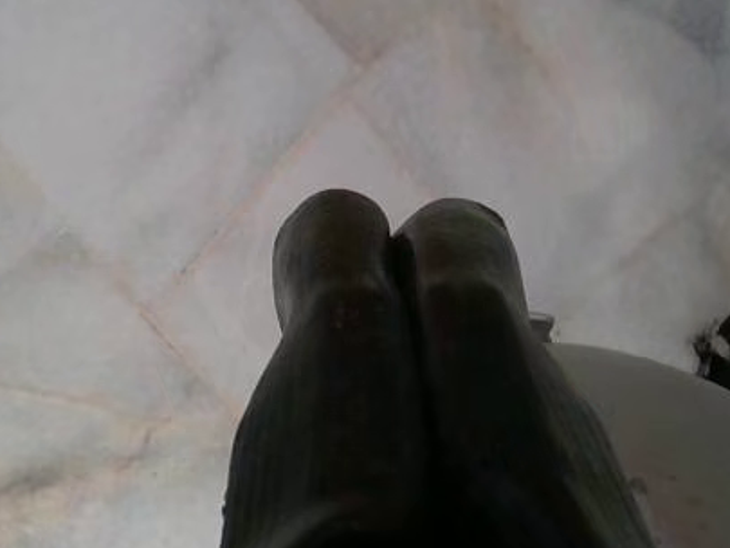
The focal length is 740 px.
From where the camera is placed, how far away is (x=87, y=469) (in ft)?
2.147

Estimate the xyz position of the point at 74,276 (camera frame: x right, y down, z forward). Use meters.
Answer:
(-0.260, 0.003, 0.648)

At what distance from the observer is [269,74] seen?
0.640m

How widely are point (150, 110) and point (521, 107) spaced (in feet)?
1.081

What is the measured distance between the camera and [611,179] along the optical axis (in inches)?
25.39

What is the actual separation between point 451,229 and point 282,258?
0.022 m

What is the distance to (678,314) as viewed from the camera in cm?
64.9

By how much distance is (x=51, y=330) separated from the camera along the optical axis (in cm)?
65.0

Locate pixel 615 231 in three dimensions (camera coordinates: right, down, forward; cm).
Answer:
(21.6, -3.7, 64.7)

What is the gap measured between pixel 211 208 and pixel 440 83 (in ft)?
0.754

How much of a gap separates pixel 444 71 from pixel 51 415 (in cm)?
46.3

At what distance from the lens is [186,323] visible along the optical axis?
64.9 centimetres

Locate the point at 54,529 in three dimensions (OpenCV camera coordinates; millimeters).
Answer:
(-275, 225, 657)

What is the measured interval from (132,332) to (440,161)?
31.1cm

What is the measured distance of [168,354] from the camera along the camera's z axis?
2.131ft

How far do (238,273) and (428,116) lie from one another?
0.216m

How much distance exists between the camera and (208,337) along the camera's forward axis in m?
0.649

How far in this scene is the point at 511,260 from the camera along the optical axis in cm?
8.7
